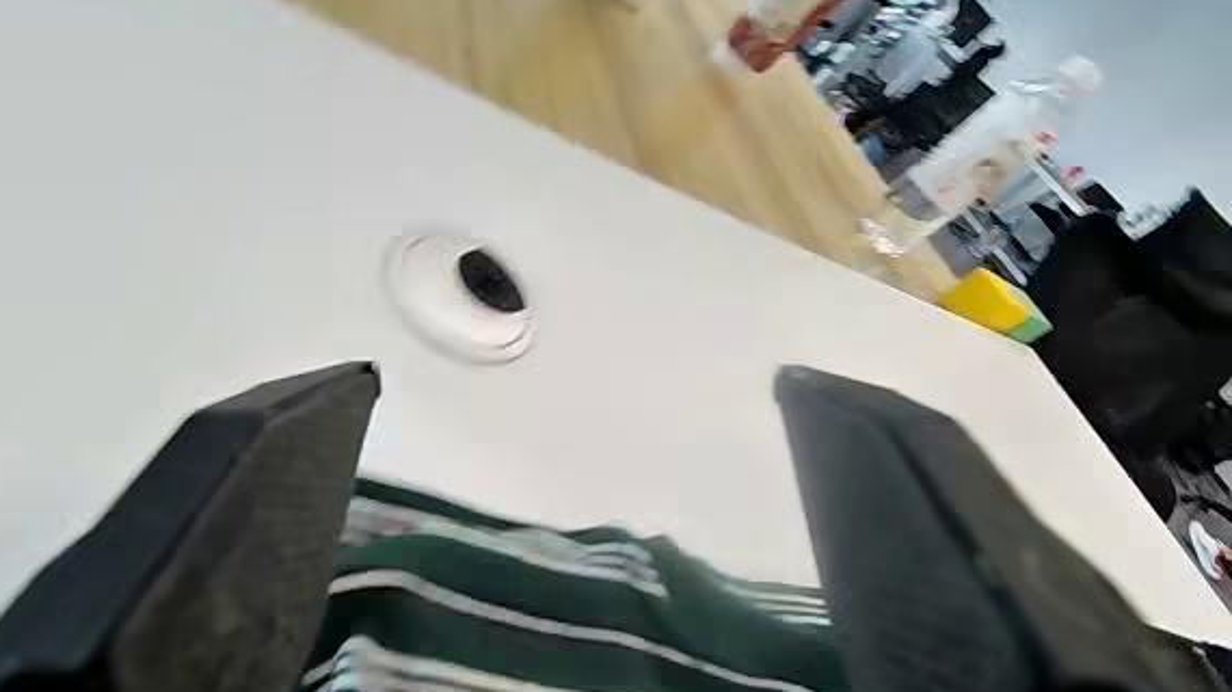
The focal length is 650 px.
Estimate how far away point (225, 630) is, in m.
0.061
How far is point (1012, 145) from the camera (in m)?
0.559
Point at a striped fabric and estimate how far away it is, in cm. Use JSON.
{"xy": [493, 649], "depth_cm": 15.6}
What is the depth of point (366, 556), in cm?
15.0
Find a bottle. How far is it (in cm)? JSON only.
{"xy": [999, 141], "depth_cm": 56.2}
